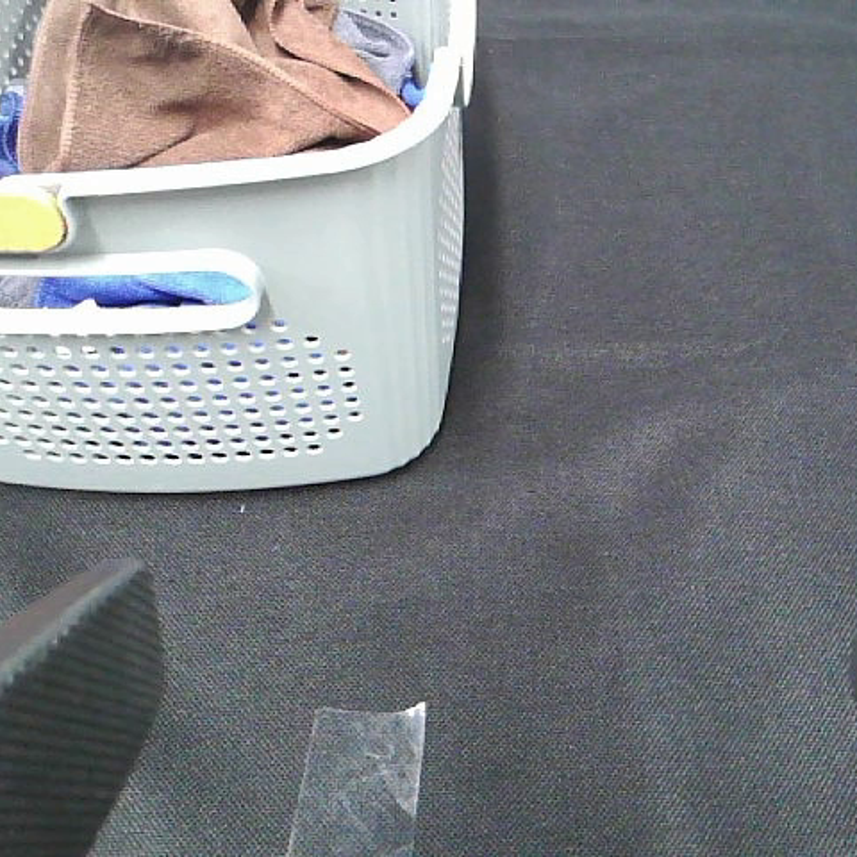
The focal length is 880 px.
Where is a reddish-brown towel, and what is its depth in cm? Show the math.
Position in the image: (193, 81)
Endpoints: (27, 86), (388, 86)
Apparent size = 388 - 27 = 361 px
Real size ~ 19.0 cm
Distance from the camera = focal length * real size / apparent size = 880 * 19.0 / 361 = 46.3 cm
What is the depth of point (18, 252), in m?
0.29
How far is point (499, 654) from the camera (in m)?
0.37
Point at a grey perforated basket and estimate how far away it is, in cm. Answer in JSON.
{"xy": [265, 395], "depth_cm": 35.8}
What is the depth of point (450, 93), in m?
0.30
